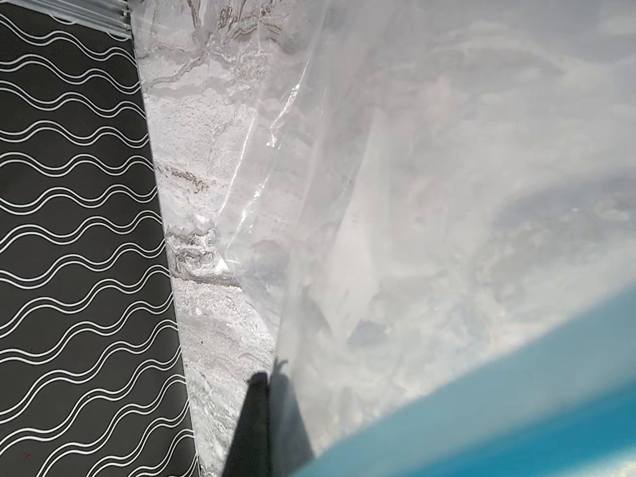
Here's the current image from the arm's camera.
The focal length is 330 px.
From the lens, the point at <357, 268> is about 31cm away.
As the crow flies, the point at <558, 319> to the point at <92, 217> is 50cm.
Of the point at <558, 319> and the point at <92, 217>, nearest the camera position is the point at <558, 319>.
